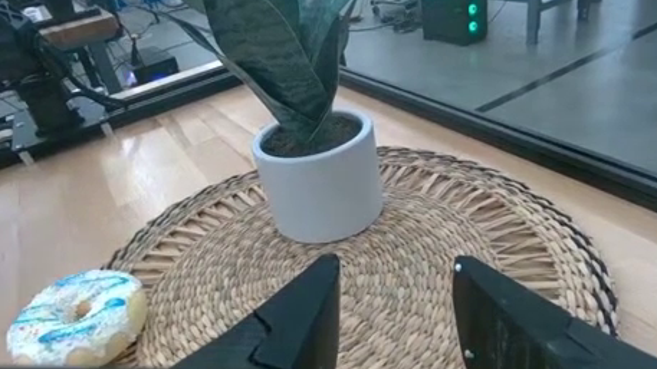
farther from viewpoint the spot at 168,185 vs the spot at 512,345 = the spot at 168,185
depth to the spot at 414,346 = 26 cm
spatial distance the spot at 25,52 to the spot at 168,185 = 28 cm
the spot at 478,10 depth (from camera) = 282 cm
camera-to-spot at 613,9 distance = 317 cm
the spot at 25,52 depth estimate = 60 cm
